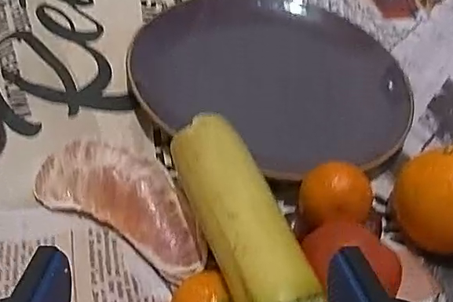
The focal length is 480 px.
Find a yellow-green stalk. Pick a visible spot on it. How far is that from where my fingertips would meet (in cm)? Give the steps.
Where the fingertips would meet: pixel (200, 256), depth ≈ 13.1 cm
Yellow-green stalk: pixel (243, 230), depth ≈ 19.0 cm
Ahead = object depth − fingertip depth = 19.0 − 13.1 = 5.9 cm
Right of the fingertips ≈ 1.7 cm
Down from the fingertips ≈ 0.5 cm
Straight-line distance = √(ahead² + right² + down²) = √(5.9² + 1.7² + 0.5²) = 6.2 cm
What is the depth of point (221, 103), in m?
0.309
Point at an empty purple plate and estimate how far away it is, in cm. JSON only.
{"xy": [279, 65], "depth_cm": 34.4}
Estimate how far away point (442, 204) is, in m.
0.222
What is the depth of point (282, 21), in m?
0.376
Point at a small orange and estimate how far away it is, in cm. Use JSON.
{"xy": [335, 192], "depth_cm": 22.4}
